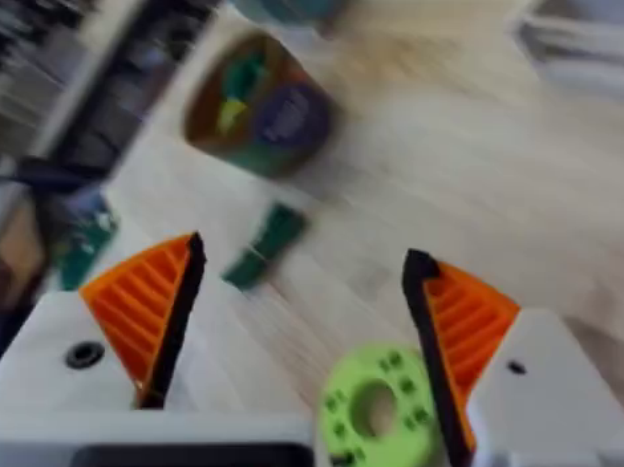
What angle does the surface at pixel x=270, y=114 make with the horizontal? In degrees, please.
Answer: 82
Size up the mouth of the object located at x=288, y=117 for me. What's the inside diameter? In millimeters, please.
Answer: 128
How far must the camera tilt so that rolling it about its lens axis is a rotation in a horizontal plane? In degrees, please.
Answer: 51
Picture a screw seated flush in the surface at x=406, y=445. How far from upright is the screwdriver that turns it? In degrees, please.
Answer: 2
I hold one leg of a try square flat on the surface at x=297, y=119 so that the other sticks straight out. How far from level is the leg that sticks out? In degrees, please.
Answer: 6
